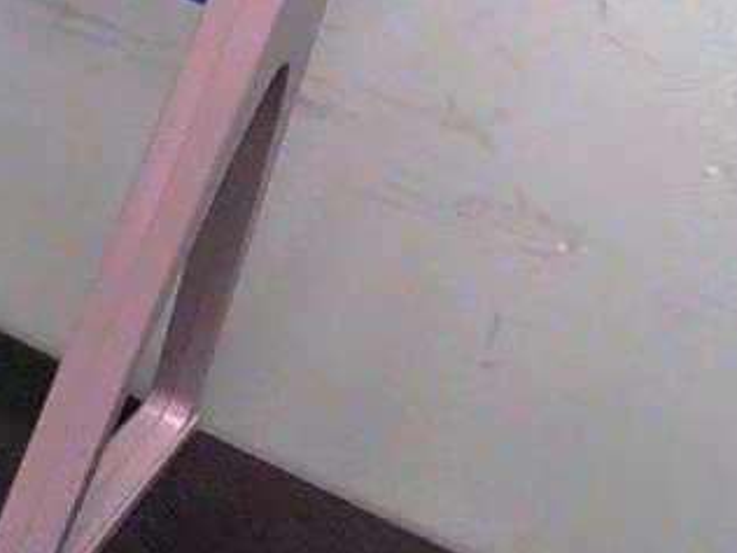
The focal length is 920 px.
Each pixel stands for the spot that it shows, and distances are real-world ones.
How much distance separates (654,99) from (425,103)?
0.290 ft

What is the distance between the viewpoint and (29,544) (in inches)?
10.78

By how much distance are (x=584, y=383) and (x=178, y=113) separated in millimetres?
233

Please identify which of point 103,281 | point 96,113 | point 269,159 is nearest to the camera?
point 103,281

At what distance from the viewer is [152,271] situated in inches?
10.40

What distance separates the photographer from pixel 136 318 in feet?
0.870

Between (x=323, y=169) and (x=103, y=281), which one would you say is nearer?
(x=103, y=281)

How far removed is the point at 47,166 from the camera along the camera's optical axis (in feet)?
1.402

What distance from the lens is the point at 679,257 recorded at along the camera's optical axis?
0.395 meters

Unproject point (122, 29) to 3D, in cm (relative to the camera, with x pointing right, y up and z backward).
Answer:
(-11.0, 11.0, -40.4)

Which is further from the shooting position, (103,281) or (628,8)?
(628,8)

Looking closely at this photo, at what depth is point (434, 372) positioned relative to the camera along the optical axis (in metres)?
0.423

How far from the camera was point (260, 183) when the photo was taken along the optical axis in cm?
34.0

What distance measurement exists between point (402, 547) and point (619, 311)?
0.466 feet

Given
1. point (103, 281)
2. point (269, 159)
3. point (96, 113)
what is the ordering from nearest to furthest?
1. point (103, 281)
2. point (269, 159)
3. point (96, 113)

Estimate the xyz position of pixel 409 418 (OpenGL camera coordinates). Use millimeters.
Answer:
(18, -66, -430)

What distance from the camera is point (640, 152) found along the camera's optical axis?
38.6 cm

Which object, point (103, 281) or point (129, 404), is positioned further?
point (129, 404)

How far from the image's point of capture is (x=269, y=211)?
413mm

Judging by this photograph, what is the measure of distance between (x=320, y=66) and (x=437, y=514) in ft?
0.701

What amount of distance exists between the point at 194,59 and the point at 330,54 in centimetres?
14.0

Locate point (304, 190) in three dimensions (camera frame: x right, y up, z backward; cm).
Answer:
(-2.9, 3.8, -40.9)

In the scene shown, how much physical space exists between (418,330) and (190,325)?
0.337 feet
